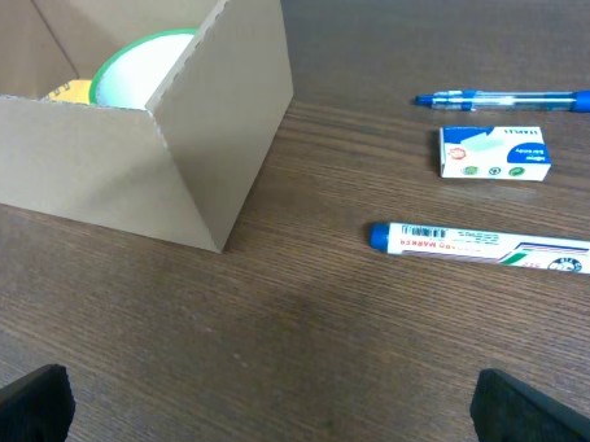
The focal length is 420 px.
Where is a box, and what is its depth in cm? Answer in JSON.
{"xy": [501, 153], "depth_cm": 22.3}
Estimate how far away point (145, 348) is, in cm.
21.1
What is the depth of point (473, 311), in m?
0.20
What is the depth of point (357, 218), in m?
0.23
